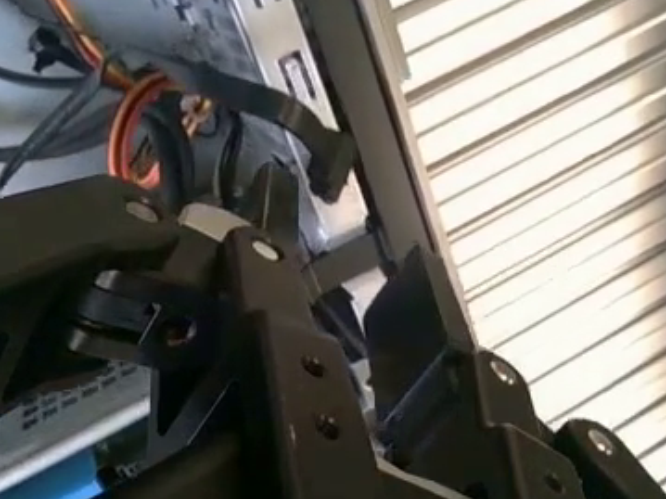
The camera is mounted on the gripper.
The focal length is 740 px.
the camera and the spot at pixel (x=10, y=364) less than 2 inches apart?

No.

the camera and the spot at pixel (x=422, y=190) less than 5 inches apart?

No.

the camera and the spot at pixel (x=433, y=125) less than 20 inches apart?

Yes.

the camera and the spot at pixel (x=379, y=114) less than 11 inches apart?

Yes.

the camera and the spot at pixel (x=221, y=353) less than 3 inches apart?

No.

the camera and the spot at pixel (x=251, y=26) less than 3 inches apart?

No.

